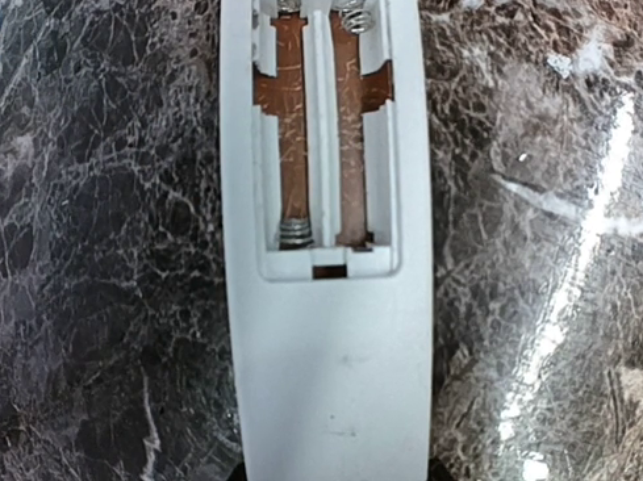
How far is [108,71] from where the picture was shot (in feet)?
0.333

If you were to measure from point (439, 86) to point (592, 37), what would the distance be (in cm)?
4.0

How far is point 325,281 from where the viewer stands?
2.92 inches

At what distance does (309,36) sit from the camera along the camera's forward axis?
77mm

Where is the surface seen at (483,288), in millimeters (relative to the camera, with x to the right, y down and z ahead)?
(35, 10, 92)

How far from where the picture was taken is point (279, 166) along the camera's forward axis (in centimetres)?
7.8

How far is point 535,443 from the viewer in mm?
92

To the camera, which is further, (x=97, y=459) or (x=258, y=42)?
(x=97, y=459)

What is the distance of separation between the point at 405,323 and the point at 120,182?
0.075 meters

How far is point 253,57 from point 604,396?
4.19 inches

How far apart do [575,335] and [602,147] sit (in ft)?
0.140

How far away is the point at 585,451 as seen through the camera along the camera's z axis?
0.090 m

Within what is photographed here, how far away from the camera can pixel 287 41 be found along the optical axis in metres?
0.077

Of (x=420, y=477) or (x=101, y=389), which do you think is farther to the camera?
(x=101, y=389)

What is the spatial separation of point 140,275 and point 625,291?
0.115 metres

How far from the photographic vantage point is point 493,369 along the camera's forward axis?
93 millimetres

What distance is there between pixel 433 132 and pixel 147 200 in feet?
0.219

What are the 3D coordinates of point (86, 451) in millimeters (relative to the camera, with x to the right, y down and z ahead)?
(-70, 62, 111)

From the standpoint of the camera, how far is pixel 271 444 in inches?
2.95

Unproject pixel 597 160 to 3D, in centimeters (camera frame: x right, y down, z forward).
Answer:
(6.1, -1.8, 8.6)

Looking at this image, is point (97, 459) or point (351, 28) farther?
point (97, 459)
